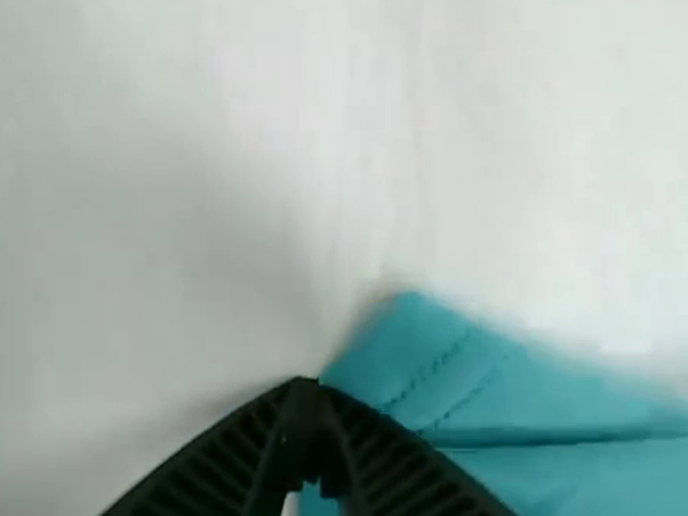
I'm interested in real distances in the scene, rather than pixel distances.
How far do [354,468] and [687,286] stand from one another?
6.8cm

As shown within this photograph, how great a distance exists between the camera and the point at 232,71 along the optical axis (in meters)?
0.118

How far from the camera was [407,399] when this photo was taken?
0.417 ft

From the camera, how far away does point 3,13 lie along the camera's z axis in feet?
0.387

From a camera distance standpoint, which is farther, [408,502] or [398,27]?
[398,27]

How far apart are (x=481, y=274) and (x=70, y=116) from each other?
7.6cm

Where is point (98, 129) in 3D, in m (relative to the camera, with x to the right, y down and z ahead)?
(-0.042, -0.022, 0.121)

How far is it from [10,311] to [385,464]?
0.075m

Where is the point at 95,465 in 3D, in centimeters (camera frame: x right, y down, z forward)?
(-4.8, 4.0, 13.4)

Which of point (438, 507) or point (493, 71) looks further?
point (493, 71)

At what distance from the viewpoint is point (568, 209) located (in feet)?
0.396

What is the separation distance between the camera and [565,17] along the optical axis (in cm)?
11.4

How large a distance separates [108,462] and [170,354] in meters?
0.026

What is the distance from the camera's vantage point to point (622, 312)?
124mm

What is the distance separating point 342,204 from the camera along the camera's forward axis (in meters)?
0.122

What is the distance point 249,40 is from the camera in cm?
11.8

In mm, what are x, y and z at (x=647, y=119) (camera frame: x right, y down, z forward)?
(50, -23, 117)

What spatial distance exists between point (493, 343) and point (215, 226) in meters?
0.054

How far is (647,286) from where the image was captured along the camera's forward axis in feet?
0.403

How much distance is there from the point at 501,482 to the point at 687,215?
59 millimetres

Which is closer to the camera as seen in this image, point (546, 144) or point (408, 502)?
point (408, 502)
